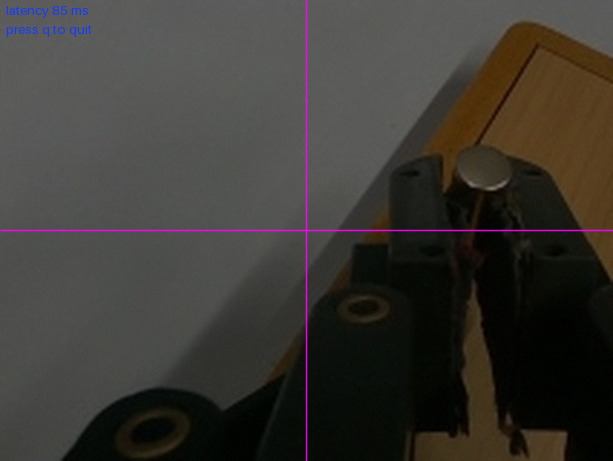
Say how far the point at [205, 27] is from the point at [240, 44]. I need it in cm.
1.0 centimetres
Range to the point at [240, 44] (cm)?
16.6 centimetres
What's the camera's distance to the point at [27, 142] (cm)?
14.7 centimetres
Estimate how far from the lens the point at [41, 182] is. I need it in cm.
14.2 centimetres
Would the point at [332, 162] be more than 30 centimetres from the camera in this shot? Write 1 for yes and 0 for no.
0
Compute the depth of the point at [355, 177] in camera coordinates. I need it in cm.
15.0 centimetres
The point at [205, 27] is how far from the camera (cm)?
16.8 centimetres
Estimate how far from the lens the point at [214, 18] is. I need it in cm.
16.9 centimetres
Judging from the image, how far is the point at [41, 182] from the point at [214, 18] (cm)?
6.2 centimetres
